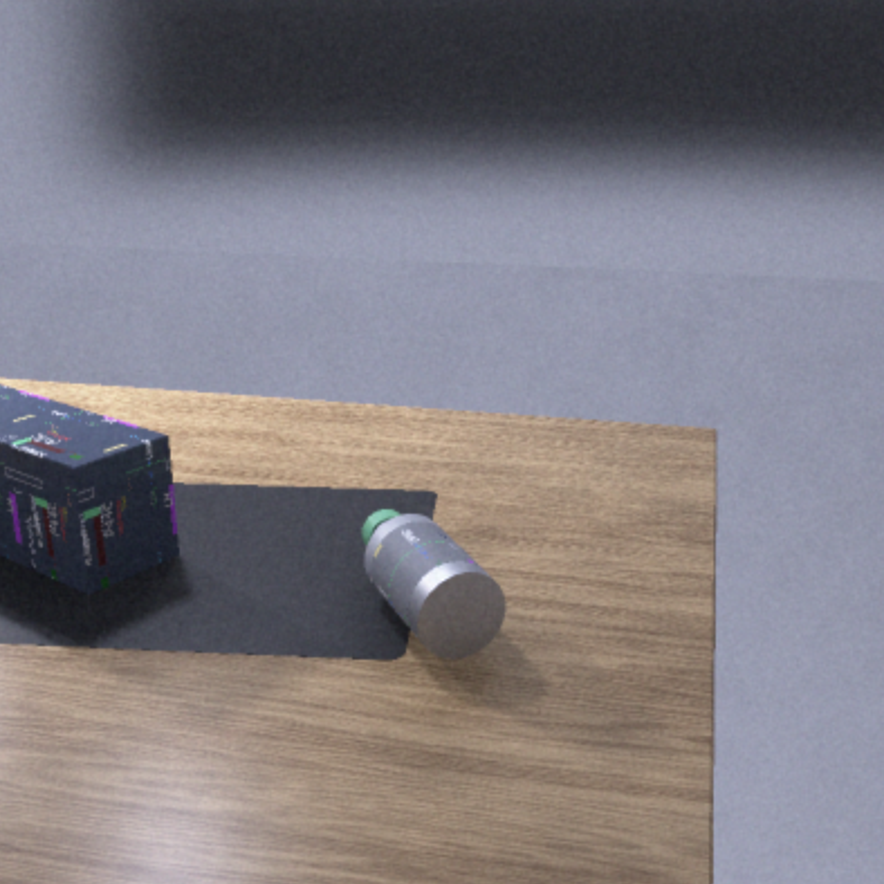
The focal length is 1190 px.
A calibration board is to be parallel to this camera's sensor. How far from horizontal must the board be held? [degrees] 70 deg
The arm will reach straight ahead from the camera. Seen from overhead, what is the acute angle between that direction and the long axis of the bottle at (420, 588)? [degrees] 23 deg
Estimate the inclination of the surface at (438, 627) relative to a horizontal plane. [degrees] 90 deg
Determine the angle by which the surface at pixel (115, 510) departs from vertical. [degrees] 0 deg
